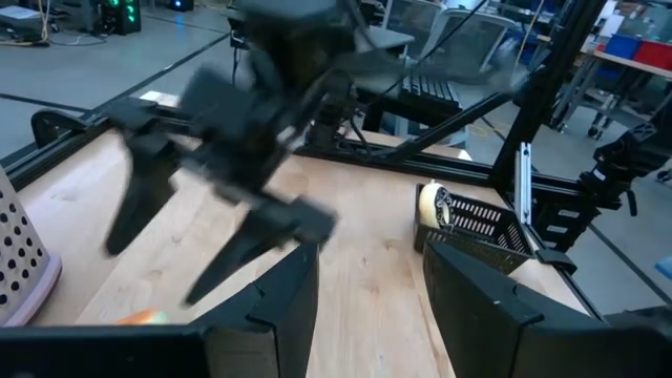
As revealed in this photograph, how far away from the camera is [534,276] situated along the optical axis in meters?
0.469

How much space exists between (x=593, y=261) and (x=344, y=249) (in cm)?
220.6

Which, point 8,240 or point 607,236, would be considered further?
point 607,236

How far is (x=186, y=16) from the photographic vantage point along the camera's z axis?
538.9 centimetres

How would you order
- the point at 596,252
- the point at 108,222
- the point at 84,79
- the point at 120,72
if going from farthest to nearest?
the point at 120,72 → the point at 84,79 → the point at 596,252 → the point at 108,222

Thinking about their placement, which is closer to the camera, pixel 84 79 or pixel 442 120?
pixel 442 120

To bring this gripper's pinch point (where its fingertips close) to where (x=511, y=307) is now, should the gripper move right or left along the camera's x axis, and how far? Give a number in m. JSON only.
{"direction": "right", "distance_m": 0.023}

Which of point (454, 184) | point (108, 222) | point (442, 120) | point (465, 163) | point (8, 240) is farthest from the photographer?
point (442, 120)

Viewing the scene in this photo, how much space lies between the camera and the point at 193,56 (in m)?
3.854

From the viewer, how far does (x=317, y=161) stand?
62.0cm

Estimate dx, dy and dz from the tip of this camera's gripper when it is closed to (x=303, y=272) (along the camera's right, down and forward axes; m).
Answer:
(-0.018, 0.000, -0.029)

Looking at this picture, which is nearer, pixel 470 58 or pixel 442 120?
pixel 442 120

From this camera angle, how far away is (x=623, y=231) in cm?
238.5

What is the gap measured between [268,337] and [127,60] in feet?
13.574

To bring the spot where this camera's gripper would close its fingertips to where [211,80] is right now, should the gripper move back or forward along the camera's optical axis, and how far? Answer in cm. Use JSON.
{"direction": "forward", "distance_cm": 8.8}

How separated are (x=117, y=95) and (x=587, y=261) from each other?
3.495 m

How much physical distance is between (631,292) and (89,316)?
7.940 feet

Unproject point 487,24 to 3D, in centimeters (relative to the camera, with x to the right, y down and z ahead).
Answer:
(66.5, -75.0, 150.7)

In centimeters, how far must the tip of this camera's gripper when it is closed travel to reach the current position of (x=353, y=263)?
31.8

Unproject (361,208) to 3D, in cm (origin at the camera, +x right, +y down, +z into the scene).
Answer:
(3.5, 2.4, 52.4)

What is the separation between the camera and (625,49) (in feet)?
10.938

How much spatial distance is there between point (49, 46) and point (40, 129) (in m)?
3.824

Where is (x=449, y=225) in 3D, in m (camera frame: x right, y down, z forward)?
(0.150, 0.044, 0.459)

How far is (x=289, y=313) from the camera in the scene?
67 mm

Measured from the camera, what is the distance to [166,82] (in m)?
3.044

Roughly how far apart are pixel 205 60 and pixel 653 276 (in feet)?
13.963

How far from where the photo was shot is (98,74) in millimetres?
2943
